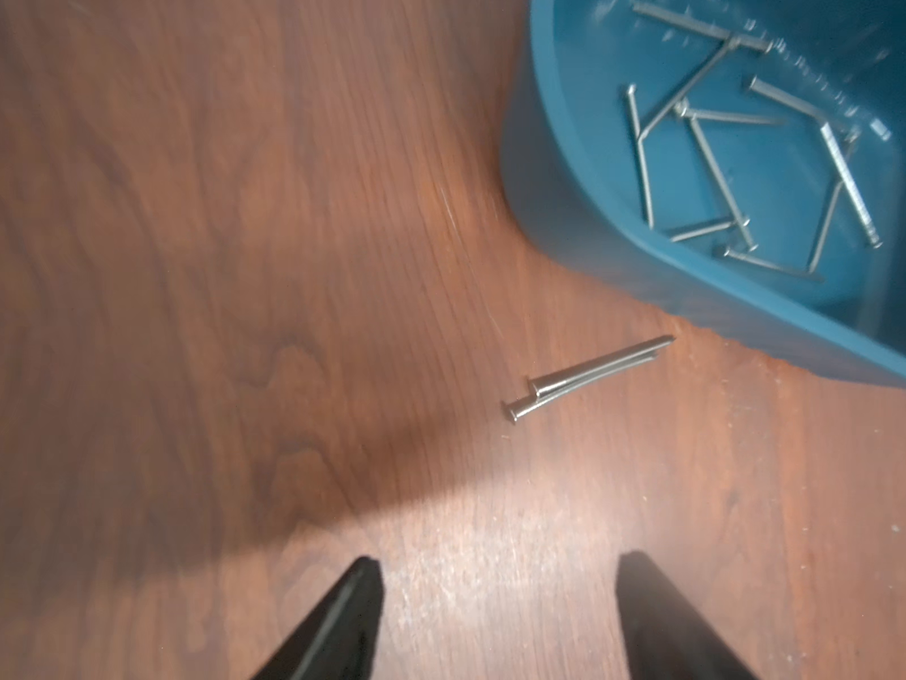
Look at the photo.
Relative to the end effector, the nail @ (631, 90) falls on the right.
In the gripper frame, the vertical correction needed to align with the nail @ (631, 90) is 11 cm up.
The camera sees the nail @ (631, 90) at a depth of 16 cm.
